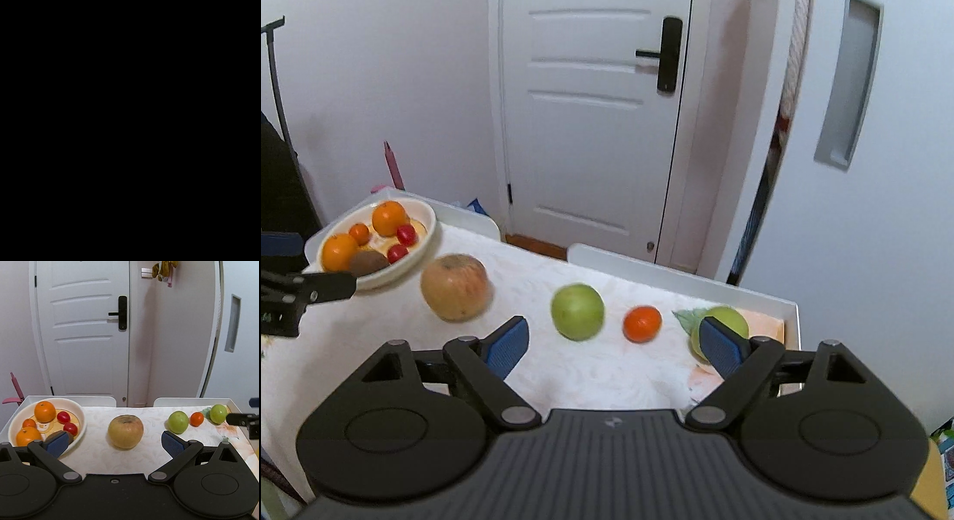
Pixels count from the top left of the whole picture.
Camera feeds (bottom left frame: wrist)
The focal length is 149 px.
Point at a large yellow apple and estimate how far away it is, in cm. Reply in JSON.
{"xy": [126, 431], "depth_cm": 27.9}
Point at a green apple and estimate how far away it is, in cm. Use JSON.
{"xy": [178, 421], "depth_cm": 32.1}
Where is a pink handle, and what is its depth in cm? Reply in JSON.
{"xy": [17, 387], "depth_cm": 50.1}
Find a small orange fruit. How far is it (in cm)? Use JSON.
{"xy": [196, 418], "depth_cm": 34.6}
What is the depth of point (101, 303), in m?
0.968
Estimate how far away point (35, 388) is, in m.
1.206
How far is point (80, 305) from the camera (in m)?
0.978
